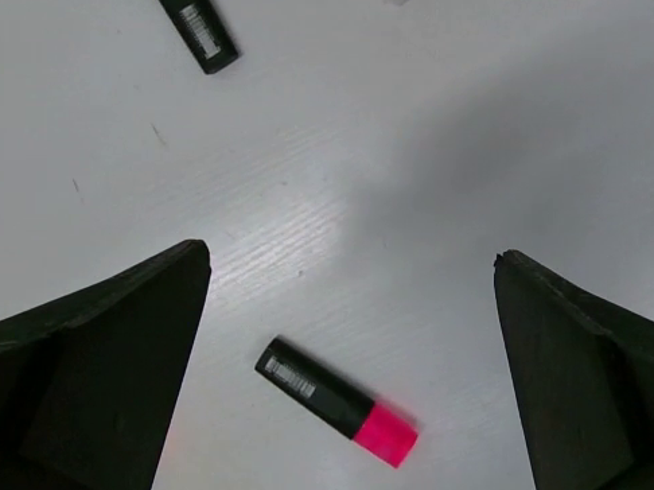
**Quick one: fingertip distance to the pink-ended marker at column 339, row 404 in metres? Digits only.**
0.194

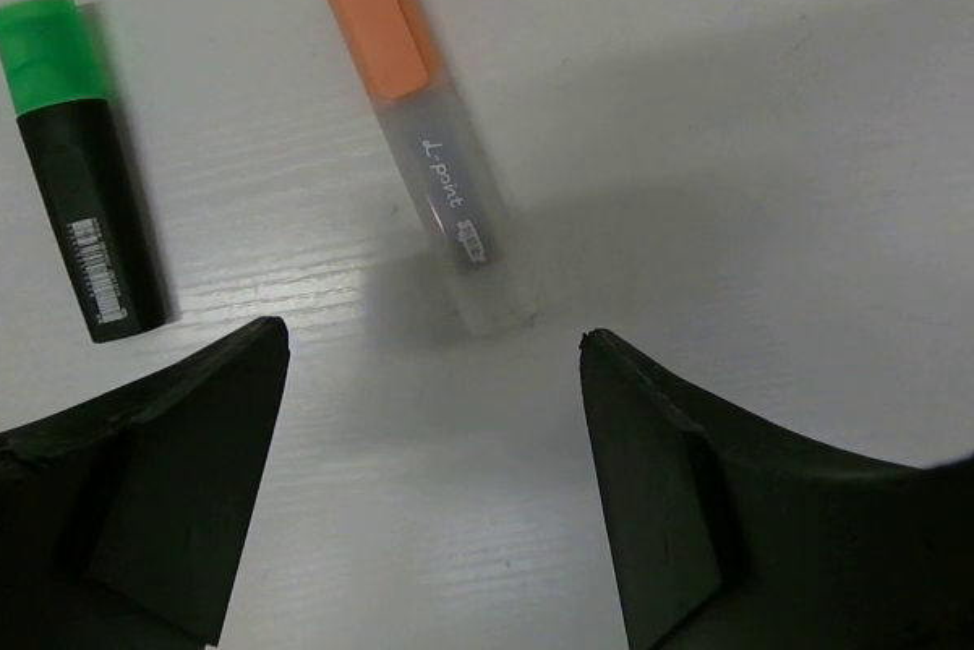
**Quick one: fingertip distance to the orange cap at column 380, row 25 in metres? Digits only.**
0.095

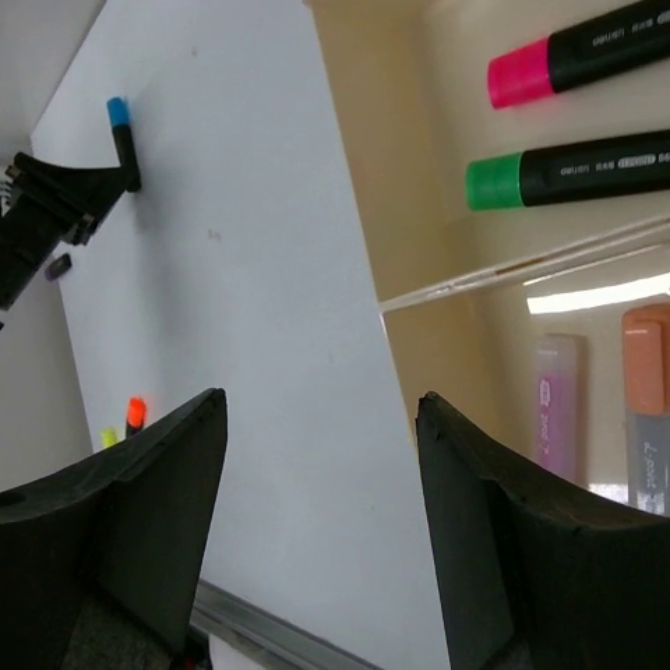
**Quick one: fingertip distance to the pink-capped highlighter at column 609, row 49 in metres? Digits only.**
0.198

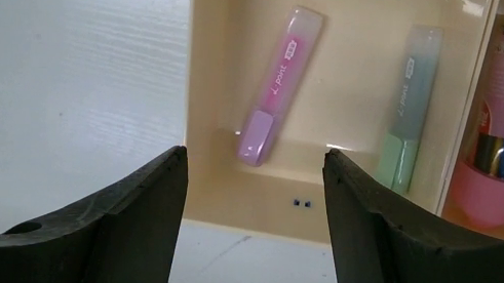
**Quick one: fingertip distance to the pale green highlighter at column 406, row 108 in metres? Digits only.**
0.150

